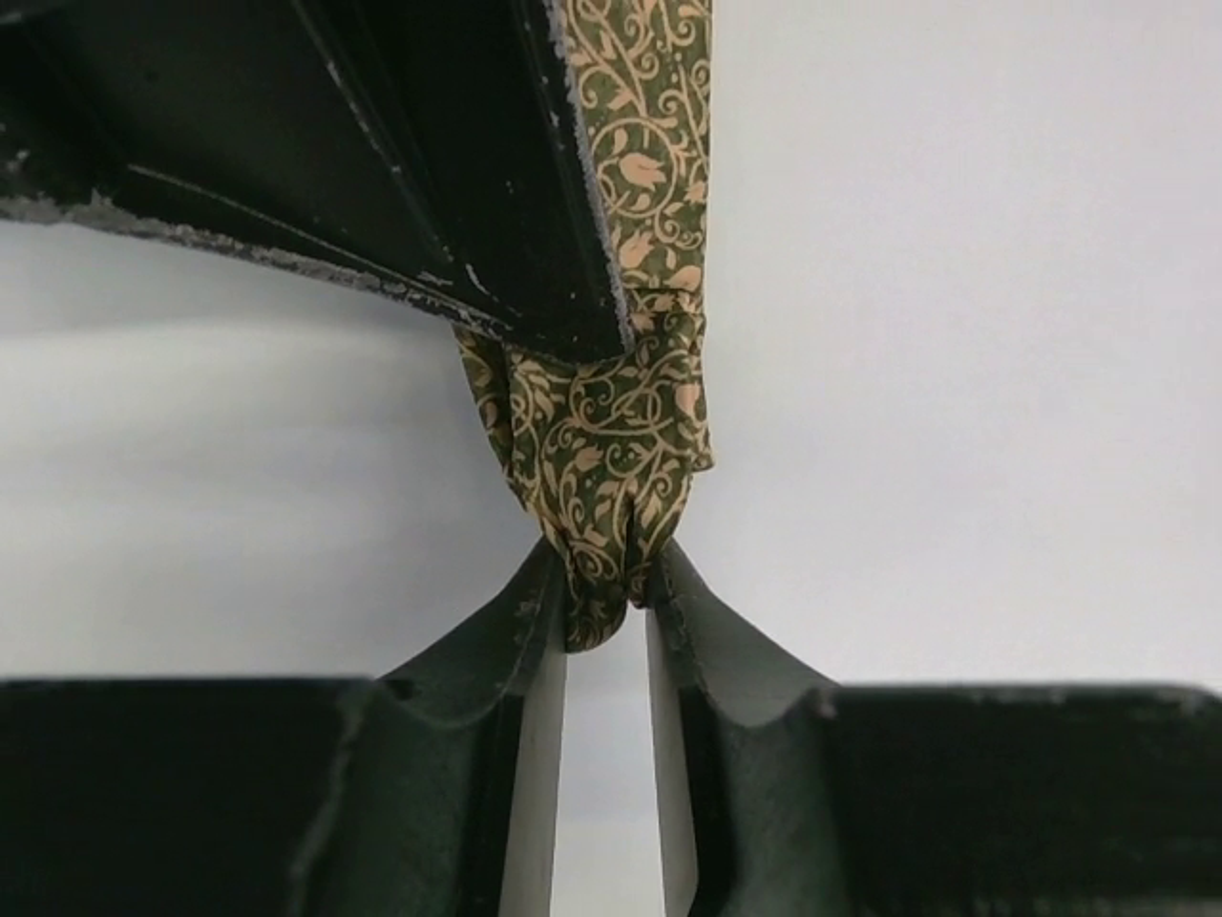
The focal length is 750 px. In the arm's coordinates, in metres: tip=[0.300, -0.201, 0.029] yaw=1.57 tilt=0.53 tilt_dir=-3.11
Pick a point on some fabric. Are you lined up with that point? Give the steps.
Fabric: at (600, 444)
Where the gripper would land: (608, 553)
Error right in the image: about -0.001 m
Error up in the image: about 0.024 m
Image right, in the arm's axes = (cos(yaw), sin(yaw)) = (cos(1.57), sin(1.57)) = (0.001, 1.000)
Image up, in the arm's axes = (-sin(yaw), cos(yaw)) = (-1.000, 0.001)
Move = error right * image right + error up * image up = -0.001 * (0.001, 1.000) + 0.024 * (-1.000, 0.001) = (-0.024, -0.001) m
New position = tip + move = (0.300, -0.201) + (-0.024, -0.001) = (0.276, -0.202) m
Distance to move = sqrt((-0.024)^2 + (-0.001)^2) = 0.024 m
Lined up (within 0.02 m)? 0.024 >= 0.02, so no
